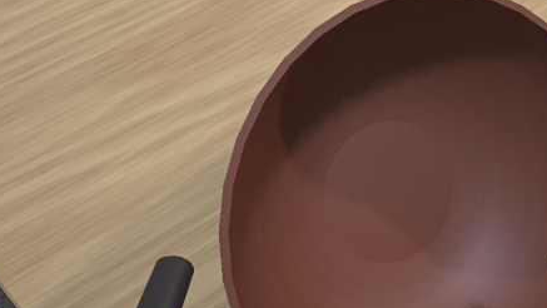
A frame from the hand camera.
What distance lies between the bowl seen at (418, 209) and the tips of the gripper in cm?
10.9 cm
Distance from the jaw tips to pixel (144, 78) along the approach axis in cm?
8.5 cm
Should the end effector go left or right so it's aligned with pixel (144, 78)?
left
